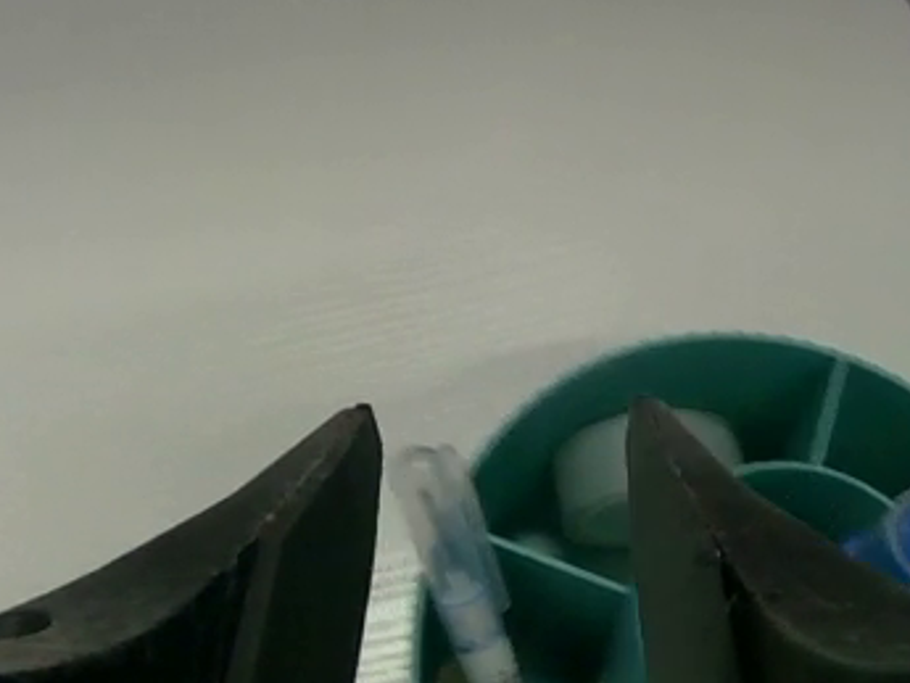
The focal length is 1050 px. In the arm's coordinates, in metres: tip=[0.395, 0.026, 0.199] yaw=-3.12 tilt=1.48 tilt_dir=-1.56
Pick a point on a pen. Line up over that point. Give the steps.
Pen: pixel (470, 584)
Spot straight below the gripper: (502, 601)
Offset right in the image ≈ -0.007 m
Offset up in the image ≈ 0.002 m
Image right, in the arm's axes = (cos(yaw), sin(yaw)) = (cos(-3.12), sin(-3.12)) = (-1.000, -0.022)
Image up, in the arm's axes = (-sin(yaw), cos(yaw)) = (0.022, -1.000)
Move = offset right × image right + offset up × image up = -0.007 × (-1.000, -0.022) + 0.002 × (0.022, -1.000) = (0.007, -0.002) m
Target = tip + move = (0.395, 0.026) + (0.007, -0.002) = (0.402, 0.024) m
Length of the move = √(0.007² + (-0.002)²) = 0.007 m
Lined up already (within 0.02 m)? 0.007 < 0.02, so yes
